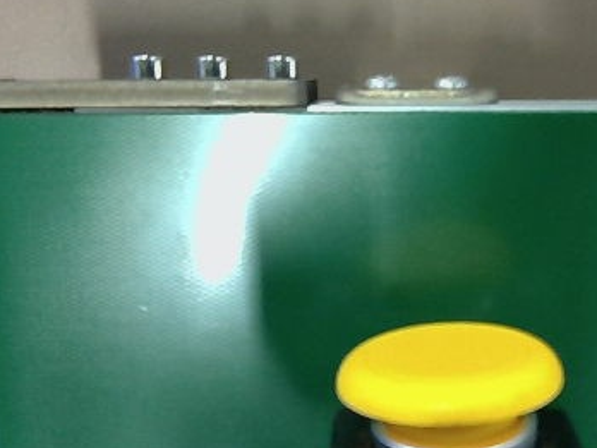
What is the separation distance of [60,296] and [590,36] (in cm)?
15.5

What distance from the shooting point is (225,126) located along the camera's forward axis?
0.166 metres

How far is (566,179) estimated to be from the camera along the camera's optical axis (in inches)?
6.29

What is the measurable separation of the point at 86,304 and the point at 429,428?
0.258 ft

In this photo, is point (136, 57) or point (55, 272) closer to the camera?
point (55, 272)

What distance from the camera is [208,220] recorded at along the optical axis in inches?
6.75

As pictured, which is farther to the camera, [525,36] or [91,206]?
[525,36]

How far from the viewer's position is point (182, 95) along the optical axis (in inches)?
6.52

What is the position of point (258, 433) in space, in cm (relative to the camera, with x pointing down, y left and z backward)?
(4.6, 0.8, -18.0)

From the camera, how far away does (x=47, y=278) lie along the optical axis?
179 mm

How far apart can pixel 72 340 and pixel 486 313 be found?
0.293ft

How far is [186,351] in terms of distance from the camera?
17.8 centimetres

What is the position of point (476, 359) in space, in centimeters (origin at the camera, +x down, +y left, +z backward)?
(2.6, -3.4, -15.0)

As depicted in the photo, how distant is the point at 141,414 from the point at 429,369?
7.0 centimetres

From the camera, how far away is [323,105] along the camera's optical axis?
165 mm

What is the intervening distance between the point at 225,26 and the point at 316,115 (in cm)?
8.0

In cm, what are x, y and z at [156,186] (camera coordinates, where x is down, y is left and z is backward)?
(-0.8, 2.9, -17.1)

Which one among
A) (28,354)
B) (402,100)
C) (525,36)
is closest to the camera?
(402,100)

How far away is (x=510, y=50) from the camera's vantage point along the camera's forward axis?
0.222m

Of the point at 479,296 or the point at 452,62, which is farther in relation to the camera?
the point at 452,62

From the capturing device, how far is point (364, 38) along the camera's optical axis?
0.227m

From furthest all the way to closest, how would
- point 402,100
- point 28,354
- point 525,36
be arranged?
point 525,36 > point 28,354 > point 402,100

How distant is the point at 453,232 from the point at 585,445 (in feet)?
0.183
